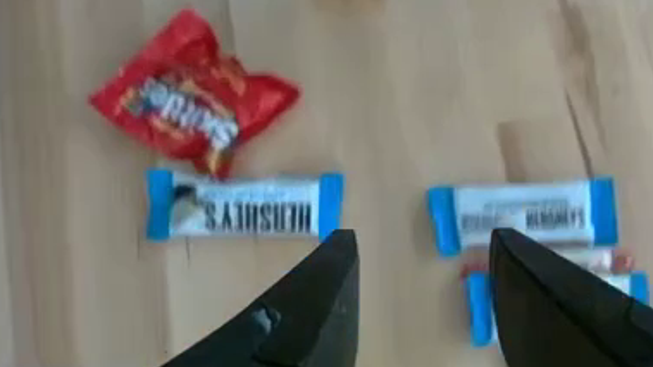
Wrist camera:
Query: Looking at this photo, what's the depth of point (409,100)? Tell me briefly.
Result: About 29.8 cm.
Query: Find the depth of point (621,317). Tell me briefly.
Result: Approximately 6.9 cm.
Query: Find the depth of point (173,250). Tell me briefly.
Result: Approximately 28.5 cm.
Query: In this picture, how far from the camera is point (219,245)? Tell me briefly.
Result: Approximately 28.4 cm.
Query: What's the distance to point (4,138) from the camera position? Tell me briefly.
Result: About 29.9 cm.
